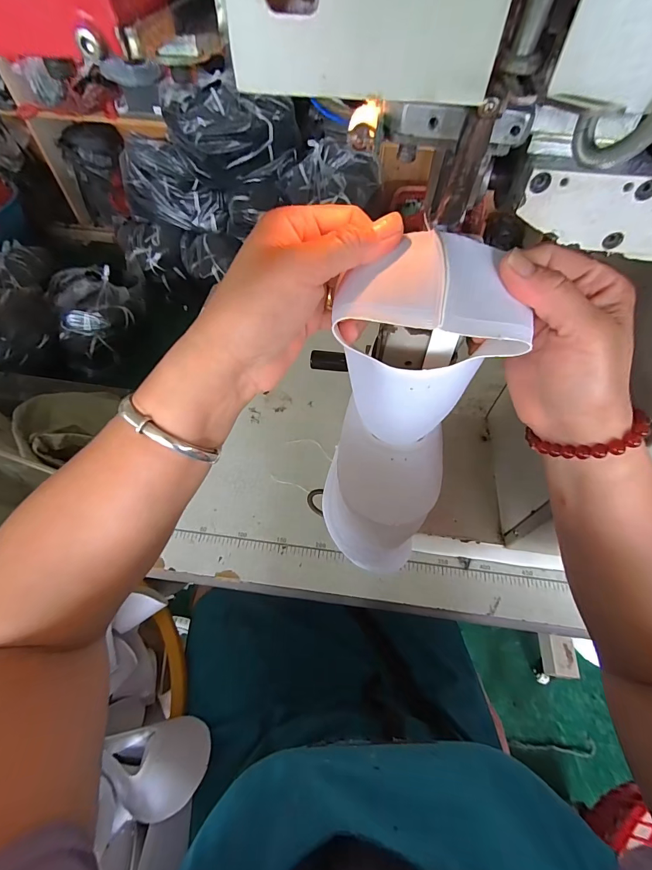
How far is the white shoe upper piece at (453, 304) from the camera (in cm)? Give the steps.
Opposite edges: (360, 417), (529, 309)
Real size ~ 11.9 cm
Apparent size = sqrt((529 - 360)**2 + (417 - 309)**2) = 201 px
Focal length ~ 370 px
Distance = focal length * real size / apparent size = 370 * 11.9 / 201 = 21.9 cm
